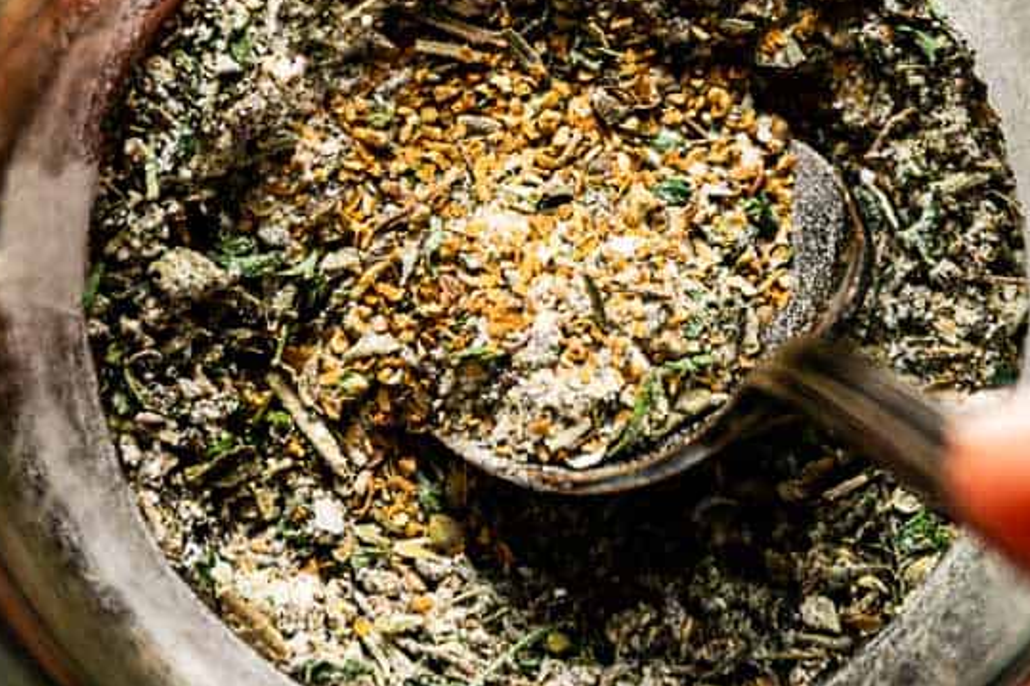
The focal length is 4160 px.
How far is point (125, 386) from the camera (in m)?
0.323
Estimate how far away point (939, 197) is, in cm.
32.5
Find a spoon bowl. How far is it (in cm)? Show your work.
Position in the image: (742, 407)
Edges: (515, 490), (866, 230)
Size in pixels = √((866 - 515)² + (490 - 230)²) = 437 px
Actual size ≈ 3.4 cm
Distance = focal length · actual size / size in pixels = 4160 · 3.4 / 437 = 32.4 cm
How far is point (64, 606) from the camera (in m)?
0.315
